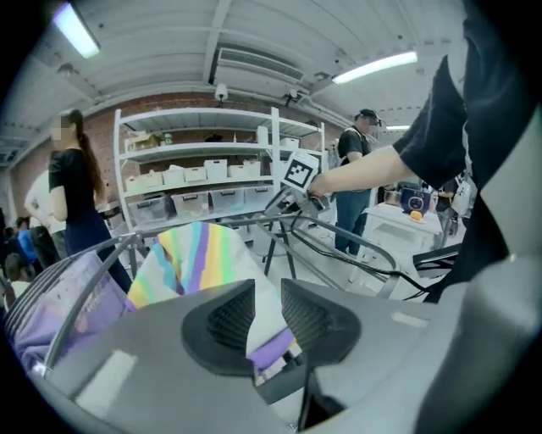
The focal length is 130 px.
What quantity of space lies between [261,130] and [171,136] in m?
1.11

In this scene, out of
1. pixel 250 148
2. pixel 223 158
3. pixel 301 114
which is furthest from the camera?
pixel 301 114

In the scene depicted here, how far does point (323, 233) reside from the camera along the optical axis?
225.6 cm

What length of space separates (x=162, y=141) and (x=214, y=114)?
70.3 centimetres

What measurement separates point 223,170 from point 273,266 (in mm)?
1287

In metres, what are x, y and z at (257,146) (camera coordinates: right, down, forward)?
(-0.153, -0.907, 1.528)

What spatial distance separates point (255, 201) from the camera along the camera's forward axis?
1705mm

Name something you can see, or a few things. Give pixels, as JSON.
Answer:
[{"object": "striped cloth", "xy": [190, 253]}]

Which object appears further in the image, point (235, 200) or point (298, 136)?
point (298, 136)

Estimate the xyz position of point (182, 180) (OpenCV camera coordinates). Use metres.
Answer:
(-0.991, -0.400, 1.259)

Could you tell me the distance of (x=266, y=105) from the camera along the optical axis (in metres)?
1.95

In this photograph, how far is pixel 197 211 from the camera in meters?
1.41

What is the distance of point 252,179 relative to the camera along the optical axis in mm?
1661

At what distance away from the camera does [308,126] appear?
178.4 centimetres

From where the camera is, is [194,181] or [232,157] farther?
[232,157]

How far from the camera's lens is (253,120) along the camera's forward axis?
5.099ft

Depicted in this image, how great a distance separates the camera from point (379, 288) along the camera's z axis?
96.6 centimetres

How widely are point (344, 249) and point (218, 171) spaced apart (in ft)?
6.23
